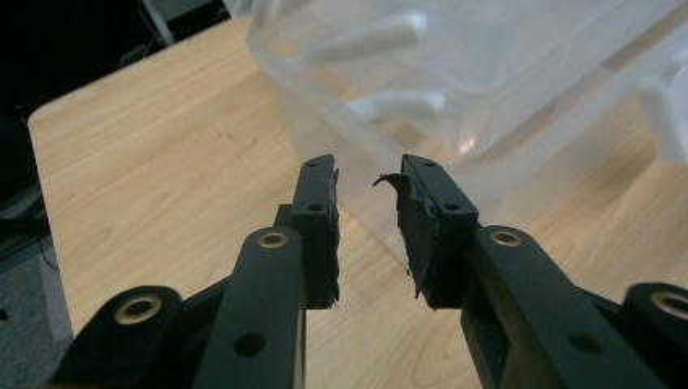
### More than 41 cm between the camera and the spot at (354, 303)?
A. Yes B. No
B

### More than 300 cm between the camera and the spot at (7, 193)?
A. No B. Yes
A

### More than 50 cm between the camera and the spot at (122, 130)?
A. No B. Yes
A

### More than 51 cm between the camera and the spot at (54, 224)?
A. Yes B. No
B

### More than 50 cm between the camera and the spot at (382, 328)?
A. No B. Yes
A

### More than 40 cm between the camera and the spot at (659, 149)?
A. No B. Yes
A

